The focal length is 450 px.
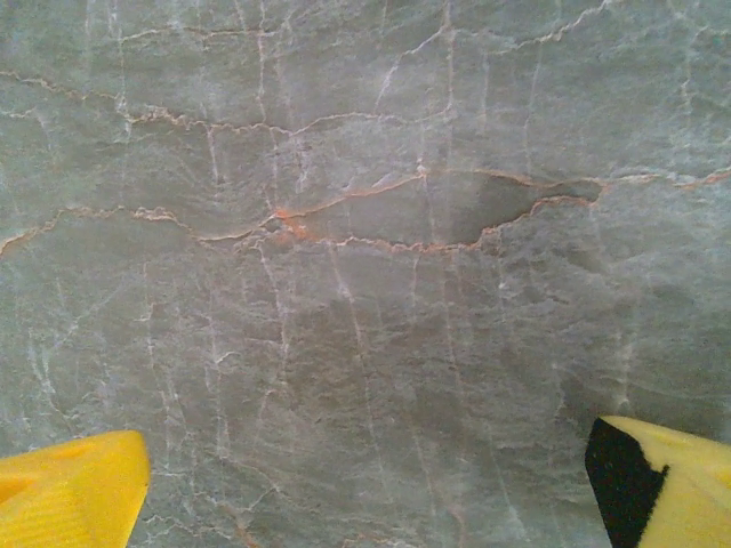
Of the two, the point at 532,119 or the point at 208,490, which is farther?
the point at 208,490

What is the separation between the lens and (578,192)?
0.302 feet

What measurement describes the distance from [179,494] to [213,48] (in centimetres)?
12.6

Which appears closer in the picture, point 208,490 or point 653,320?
point 653,320

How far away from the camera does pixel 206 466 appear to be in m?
0.13

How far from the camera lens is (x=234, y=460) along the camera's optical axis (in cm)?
12.5

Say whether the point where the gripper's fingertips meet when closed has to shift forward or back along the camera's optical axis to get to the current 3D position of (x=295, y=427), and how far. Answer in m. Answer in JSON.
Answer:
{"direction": "forward", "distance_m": 0.024}

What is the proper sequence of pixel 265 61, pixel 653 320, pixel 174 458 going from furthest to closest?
pixel 174 458, pixel 265 61, pixel 653 320

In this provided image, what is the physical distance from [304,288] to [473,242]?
0.140 feet

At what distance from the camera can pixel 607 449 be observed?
8.6 cm

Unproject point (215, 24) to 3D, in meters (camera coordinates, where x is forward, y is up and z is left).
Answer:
(0.114, 0.064, 0.037)

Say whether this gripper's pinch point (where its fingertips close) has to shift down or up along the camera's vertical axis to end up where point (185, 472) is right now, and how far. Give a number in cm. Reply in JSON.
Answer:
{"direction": "down", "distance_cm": 2.3}

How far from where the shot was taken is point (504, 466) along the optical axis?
0.335 ft

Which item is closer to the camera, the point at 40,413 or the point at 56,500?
the point at 56,500

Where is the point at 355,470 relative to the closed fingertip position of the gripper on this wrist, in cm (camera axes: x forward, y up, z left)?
(2.0, -1.5, 0.2)

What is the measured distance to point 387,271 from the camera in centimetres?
10.6

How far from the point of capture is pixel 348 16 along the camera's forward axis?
103 mm

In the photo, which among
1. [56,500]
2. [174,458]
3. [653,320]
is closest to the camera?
[56,500]

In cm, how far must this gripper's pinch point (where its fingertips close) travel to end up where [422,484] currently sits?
2.6

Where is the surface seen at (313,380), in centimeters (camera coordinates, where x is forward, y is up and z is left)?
(11.5, -2.7, 1.2)

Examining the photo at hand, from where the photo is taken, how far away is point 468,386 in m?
0.10

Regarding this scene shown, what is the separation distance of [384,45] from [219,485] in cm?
12.4

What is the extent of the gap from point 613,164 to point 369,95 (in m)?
0.05

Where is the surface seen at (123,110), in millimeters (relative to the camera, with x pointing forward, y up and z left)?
(125, 46, 66)

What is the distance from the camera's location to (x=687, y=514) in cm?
6.6

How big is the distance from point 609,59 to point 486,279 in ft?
0.16

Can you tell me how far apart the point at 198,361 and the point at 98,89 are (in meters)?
0.08
